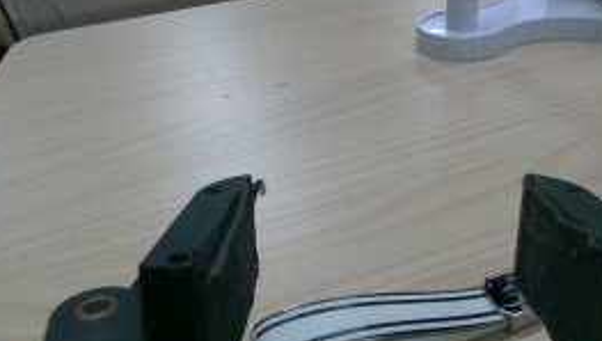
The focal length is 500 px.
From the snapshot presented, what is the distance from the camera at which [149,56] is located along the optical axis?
38.0cm

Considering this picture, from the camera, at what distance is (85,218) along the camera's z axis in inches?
8.64

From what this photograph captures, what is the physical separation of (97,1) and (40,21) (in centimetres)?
20.4

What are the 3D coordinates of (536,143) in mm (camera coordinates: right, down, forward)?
(111, -13, 224)

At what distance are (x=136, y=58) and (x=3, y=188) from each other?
16.0 cm

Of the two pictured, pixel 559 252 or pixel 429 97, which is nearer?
pixel 559 252

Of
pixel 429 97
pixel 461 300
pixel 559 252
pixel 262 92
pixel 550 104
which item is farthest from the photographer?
pixel 262 92

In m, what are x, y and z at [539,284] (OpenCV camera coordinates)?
(0.046, 0.022, 0.091)

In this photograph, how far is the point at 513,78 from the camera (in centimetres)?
27.9

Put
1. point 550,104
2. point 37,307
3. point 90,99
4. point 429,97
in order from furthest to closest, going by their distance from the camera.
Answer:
point 90,99, point 429,97, point 550,104, point 37,307

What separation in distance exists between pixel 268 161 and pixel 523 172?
4.54 inches

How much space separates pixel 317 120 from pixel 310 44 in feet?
0.375

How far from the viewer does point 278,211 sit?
206 millimetres

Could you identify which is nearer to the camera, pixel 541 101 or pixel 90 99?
pixel 541 101

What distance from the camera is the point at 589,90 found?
0.259 meters

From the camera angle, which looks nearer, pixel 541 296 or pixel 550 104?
pixel 541 296

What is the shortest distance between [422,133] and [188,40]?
232mm

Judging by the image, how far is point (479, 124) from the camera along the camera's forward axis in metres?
0.243

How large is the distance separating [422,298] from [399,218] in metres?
0.054

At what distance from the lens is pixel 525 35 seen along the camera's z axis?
311mm

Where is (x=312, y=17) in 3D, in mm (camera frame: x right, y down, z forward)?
(10, -127, 414)

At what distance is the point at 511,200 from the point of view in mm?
193

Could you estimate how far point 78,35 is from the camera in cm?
44.4
